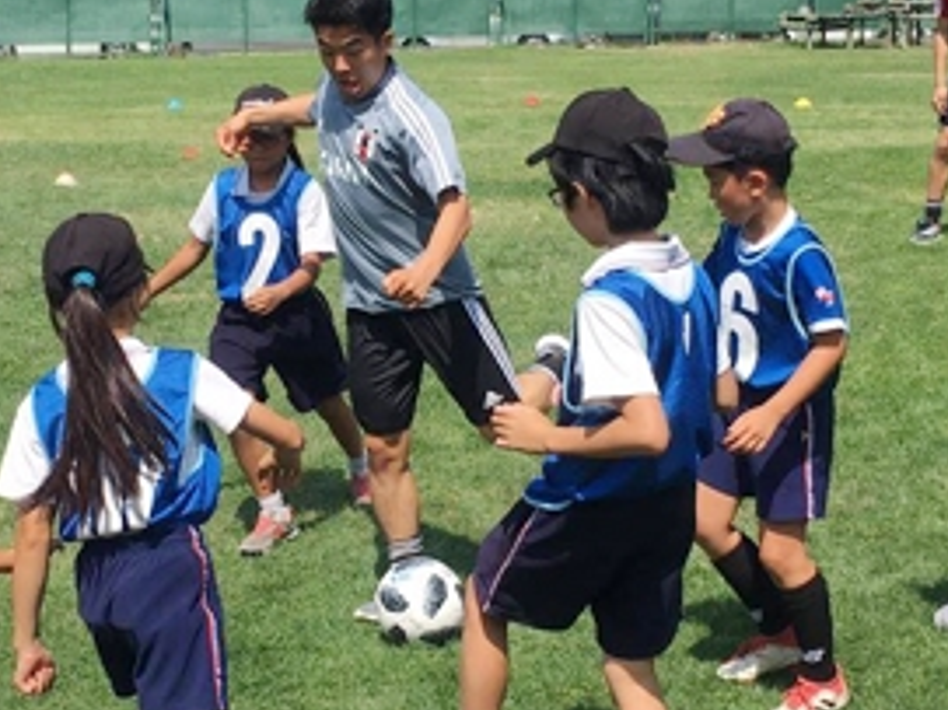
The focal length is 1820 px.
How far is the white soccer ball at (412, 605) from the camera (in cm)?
605.1
